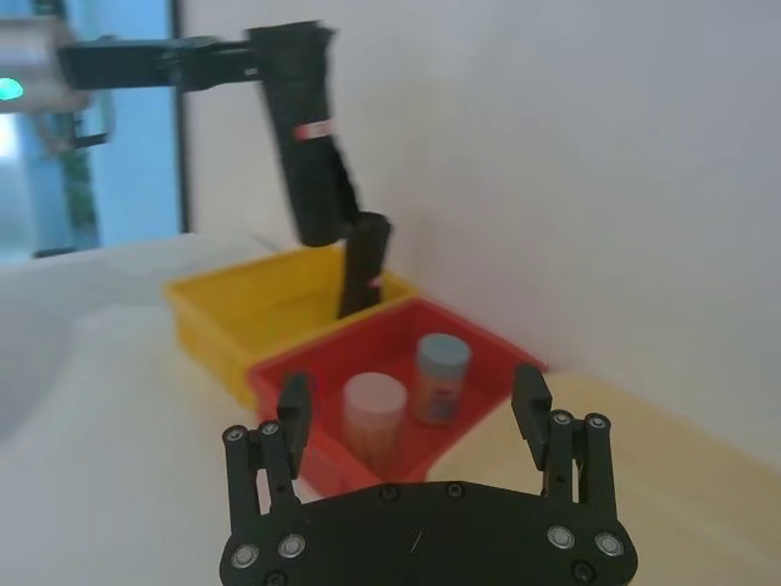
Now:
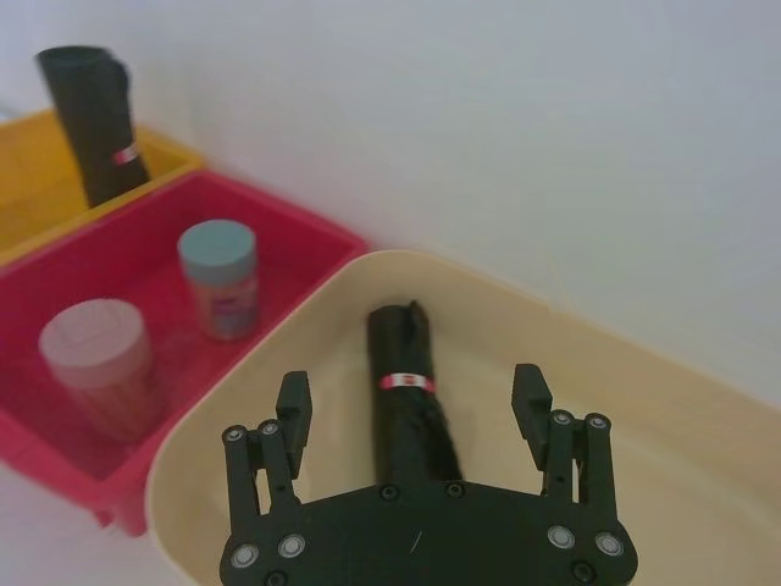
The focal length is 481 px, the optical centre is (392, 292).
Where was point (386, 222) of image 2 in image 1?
[560, 353]
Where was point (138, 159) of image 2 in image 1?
[380, 286]
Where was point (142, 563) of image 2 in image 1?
hidden
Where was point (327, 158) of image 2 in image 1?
[520, 300]
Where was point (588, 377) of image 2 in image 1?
[743, 505]
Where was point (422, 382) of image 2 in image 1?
hidden
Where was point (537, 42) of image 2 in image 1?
[700, 239]
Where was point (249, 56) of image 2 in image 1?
[474, 227]
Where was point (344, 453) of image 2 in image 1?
hidden
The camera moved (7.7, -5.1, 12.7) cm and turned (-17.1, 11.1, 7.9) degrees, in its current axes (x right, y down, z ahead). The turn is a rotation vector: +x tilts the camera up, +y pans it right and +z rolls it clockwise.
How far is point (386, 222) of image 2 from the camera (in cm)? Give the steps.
Match in image 1: (560, 353)
Lens distortion: small
Without the rotation = (560, 353) rotated by (17.1, -11.1, -7.9) degrees = (459, 192)
Shift in x = 459 - 386 = 73 px
Pixels from centre = 459 - 392 = 67 px
Depth = (focal length * move right - pixels from centre * move ahead) / shift = (481 * 7.7 - 67 * 12.7) / 73 = (3703.7 - 850.9) / 73 = 2852.8 / 73 = 39.1 cm
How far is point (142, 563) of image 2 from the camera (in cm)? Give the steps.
Match in image 1: hidden, so can't triangulate
Depth by eye: about 25.6 cm
